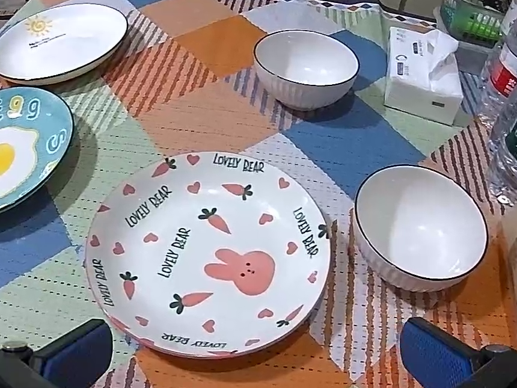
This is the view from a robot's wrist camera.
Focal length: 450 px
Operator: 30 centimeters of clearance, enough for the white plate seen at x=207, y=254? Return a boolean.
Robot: True
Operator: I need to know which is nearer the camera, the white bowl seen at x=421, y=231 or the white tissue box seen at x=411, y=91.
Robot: The white bowl, it seems.
